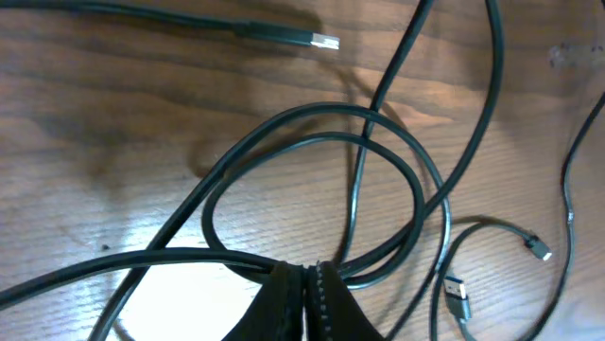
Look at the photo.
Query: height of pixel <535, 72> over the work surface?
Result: 0.0 centimetres.
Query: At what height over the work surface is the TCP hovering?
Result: 6.2 centimetres.
